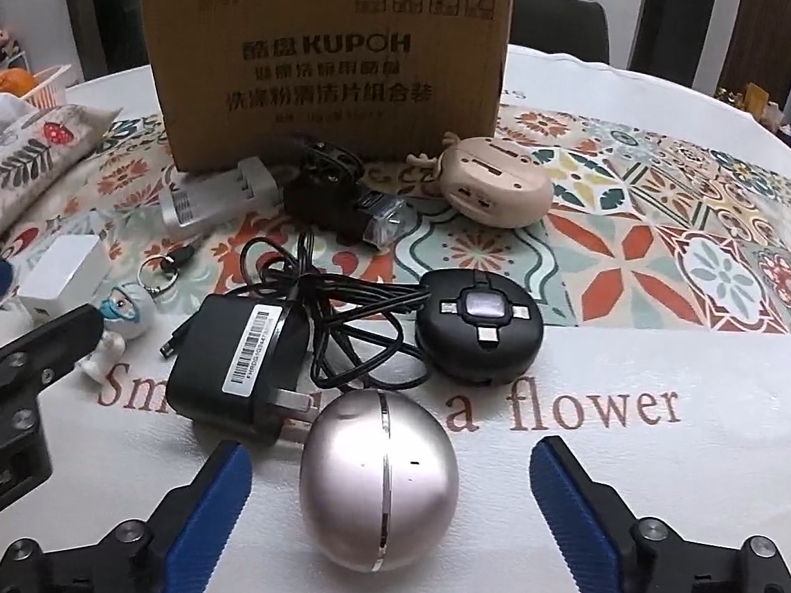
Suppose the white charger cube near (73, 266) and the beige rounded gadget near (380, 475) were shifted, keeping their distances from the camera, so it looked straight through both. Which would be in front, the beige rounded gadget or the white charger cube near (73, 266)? The beige rounded gadget
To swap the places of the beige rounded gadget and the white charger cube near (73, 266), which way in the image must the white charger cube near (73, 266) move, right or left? Right
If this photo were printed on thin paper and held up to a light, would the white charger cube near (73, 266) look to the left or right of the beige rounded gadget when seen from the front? Left
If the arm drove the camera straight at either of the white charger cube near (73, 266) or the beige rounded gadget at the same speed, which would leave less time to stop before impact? The beige rounded gadget
